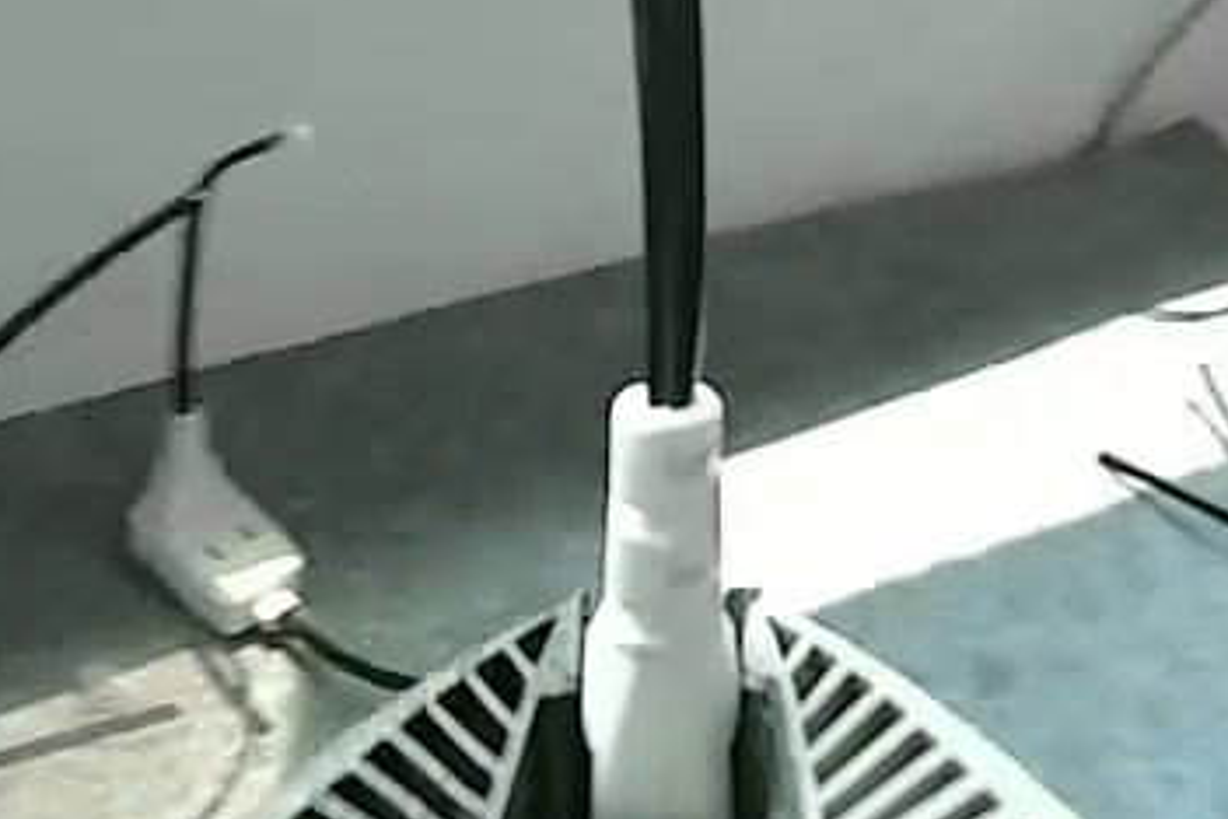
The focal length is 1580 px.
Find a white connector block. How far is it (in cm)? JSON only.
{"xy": [204, 540], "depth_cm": 49.6}
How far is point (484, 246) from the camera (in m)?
0.578
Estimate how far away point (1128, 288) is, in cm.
65.7
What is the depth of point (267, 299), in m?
0.548
